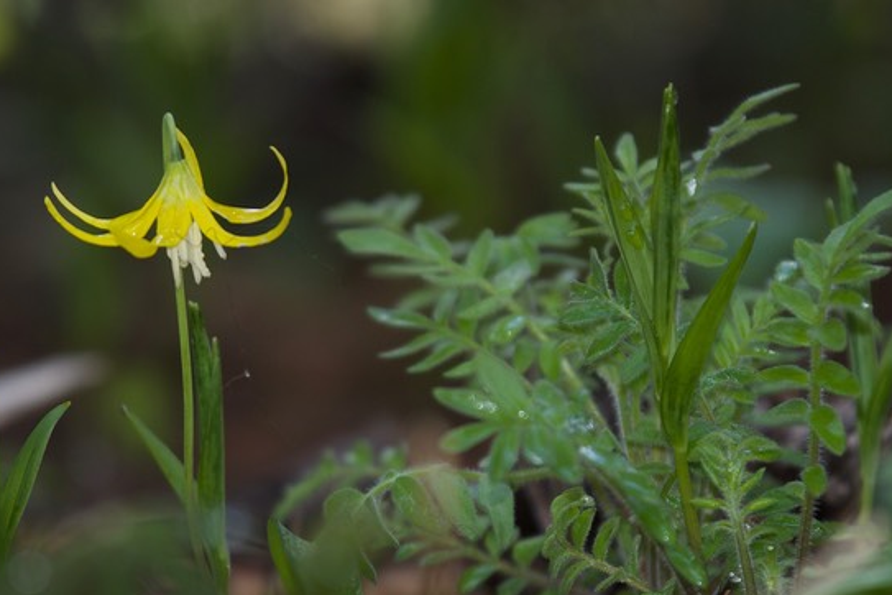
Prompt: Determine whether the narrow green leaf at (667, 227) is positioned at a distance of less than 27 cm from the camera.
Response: no

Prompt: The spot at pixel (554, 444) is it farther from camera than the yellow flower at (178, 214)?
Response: no

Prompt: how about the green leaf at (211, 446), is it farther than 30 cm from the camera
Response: yes

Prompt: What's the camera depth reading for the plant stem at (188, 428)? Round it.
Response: about 51 cm

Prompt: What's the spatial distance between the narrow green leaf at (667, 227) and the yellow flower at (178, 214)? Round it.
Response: about 13 cm

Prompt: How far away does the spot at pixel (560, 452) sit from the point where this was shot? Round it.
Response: about 43 cm

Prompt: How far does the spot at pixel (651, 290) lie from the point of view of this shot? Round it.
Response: about 47 cm

